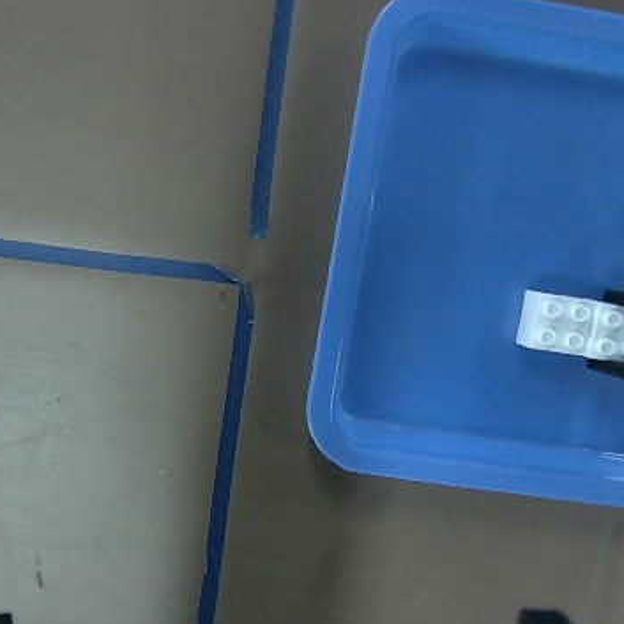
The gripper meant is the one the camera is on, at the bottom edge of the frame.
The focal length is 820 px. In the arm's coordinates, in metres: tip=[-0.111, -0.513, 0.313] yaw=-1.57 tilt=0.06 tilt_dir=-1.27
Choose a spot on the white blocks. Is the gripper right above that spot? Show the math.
White blocks: pixel (587, 327)
Spot straight below the gripper: (201, 372)
Offset right in the image ≈ 0.221 m
Offset up in the image ≈ 0.022 m
Image right, in the arm's axes = (cos(yaw), sin(yaw)) = (cos(-1.57), sin(-1.57)) = (0.001, -1.000)
Image up, in the arm's axes = (-sin(yaw), cos(yaw)) = (1.000, 0.001)
Move = offset right · image right + offset up · image up = 0.221 · (0.001, -1.000) + 0.022 · (1.000, 0.001) = (0.022, -0.221) m
New position = tip + move = (-0.111, -0.513) + (0.022, -0.221) = (-0.089, -0.734) m
Length of the move = √(0.022² + (-0.221)²) = 0.222 m
Lined up (within 0.02 m)? 0.222 ≥ 0.02, so no
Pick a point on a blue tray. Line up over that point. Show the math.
Blue tray: pixel (467, 165)
Spot straight below the gripper: (201, 372)
Offset right in the image ≈ 0.156 m
Offset up in the image ≈ 0.116 m
Image right, in the arm's axes = (cos(yaw), sin(yaw)) = (cos(-1.57), sin(-1.57)) = (0.001, -1.000)
Image up, in the arm's axes = (-sin(yaw), cos(yaw)) = (1.000, 0.001)
Move = offset right · image right + offset up · image up = 0.156 · (0.001, -1.000) + 0.116 · (1.000, 0.001) = (0.116, -0.156) m
New position = tip + move = (-0.111, -0.513) + (0.116, -0.156) = (0.005, -0.669) m
Length of the move = √(0.116² + (-0.156)²) = 0.194 m
Lined up to begin with (within 0.02 m)? 0.194 ≥ 0.02, so no
